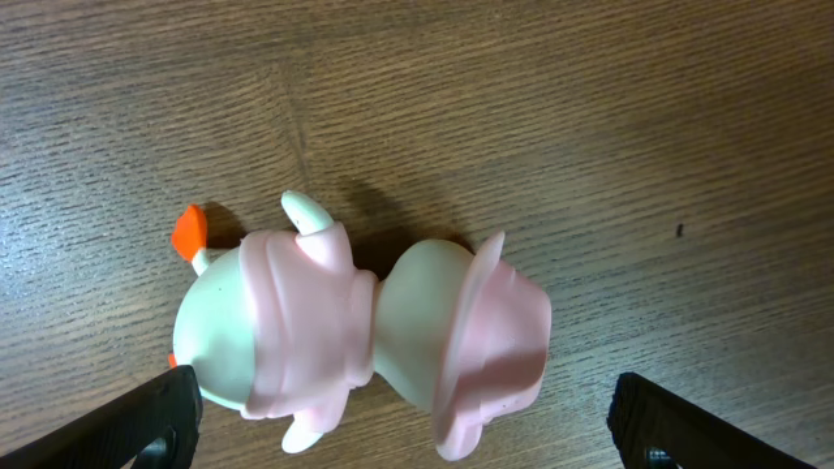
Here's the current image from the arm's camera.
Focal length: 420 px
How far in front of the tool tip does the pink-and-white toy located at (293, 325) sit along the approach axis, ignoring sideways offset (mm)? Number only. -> 17
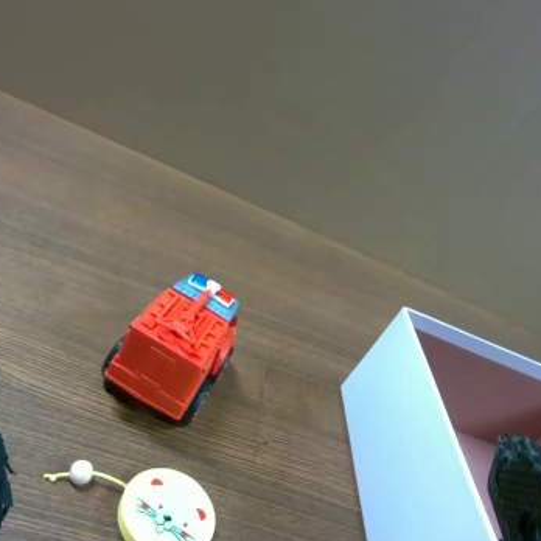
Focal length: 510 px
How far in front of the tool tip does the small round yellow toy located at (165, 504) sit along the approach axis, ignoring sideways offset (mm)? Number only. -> 110
